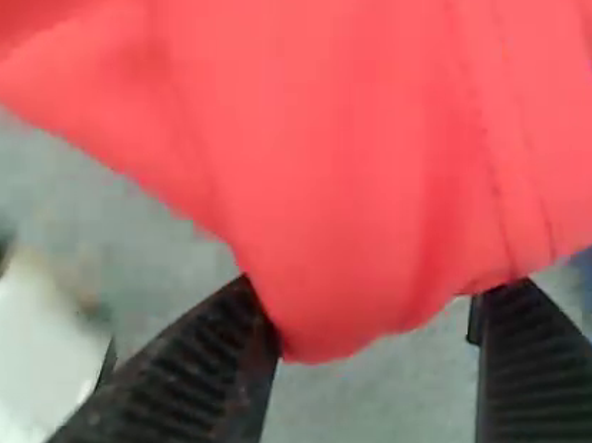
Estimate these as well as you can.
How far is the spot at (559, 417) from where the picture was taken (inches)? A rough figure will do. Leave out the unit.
3

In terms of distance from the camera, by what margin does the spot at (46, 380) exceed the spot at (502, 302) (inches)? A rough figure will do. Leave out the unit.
4

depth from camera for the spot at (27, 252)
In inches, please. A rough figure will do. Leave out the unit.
9

